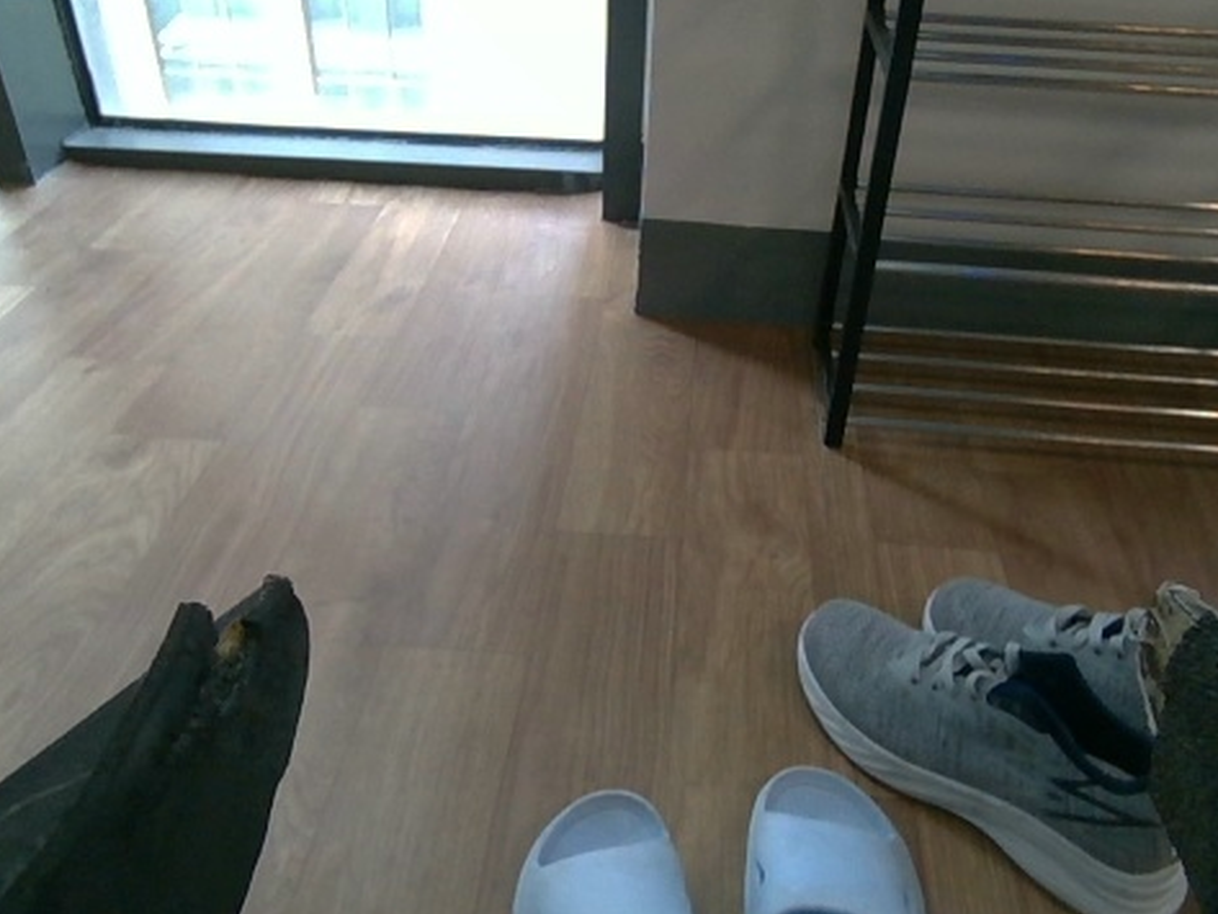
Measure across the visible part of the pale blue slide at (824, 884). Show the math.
True span ≈ 8.8 cm
Edges: (748, 884), (918, 884)
Apparent span = 918 - 748 = 170 px
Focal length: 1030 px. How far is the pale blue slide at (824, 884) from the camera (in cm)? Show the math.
Depth = focal length * true span / apparent span = 1030 * 8.8 / 170 = 53.3 cm
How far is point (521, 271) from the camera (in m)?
1.241
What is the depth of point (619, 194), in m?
1.315
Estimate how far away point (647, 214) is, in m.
1.071
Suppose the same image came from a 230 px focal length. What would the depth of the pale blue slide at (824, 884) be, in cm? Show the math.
Depth = focal length * true span / apparent span = 230 * 8.8 / 170 = 11.9 cm
